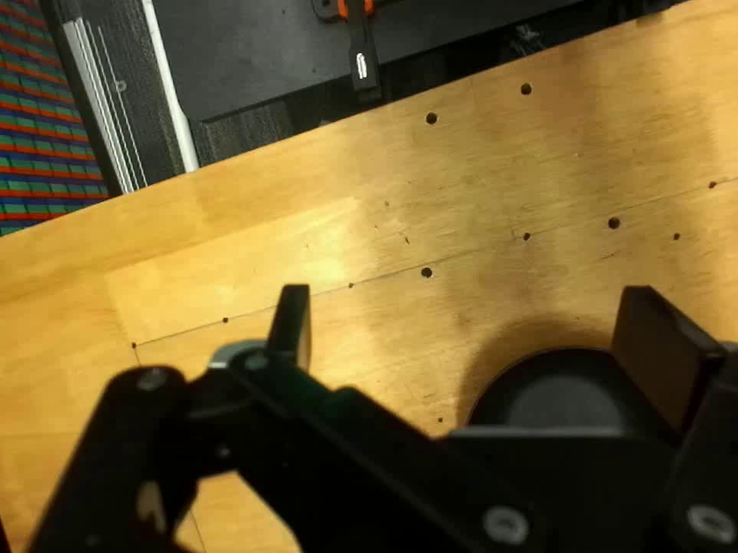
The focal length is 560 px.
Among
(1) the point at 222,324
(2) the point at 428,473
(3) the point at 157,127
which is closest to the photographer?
(2) the point at 428,473

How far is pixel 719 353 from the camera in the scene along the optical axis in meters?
0.116

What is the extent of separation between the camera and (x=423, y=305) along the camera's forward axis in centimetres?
51.4

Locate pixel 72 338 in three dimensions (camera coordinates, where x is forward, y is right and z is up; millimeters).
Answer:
(593, -312, -65)

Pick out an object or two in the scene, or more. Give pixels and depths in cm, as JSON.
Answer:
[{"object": "bowl", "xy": [562, 395], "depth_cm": 47.5}]

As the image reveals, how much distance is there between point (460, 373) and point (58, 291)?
0.425m

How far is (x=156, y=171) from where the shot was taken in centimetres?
128.2

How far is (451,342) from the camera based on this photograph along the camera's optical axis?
51.1 cm

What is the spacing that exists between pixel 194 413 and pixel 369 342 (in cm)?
42.4

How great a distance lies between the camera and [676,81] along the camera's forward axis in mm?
464

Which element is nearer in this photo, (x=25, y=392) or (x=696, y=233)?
(x=696, y=233)

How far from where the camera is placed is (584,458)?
3.45 inches

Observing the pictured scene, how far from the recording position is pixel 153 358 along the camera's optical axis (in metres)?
0.573

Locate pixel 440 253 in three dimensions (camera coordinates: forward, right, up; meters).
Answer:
(0.509, 0.065, 0.020)

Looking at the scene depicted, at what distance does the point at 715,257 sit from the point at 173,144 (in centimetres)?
111.5

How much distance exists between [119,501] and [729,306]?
0.508 meters

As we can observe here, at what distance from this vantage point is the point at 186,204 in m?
0.556

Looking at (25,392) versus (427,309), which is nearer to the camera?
(427,309)
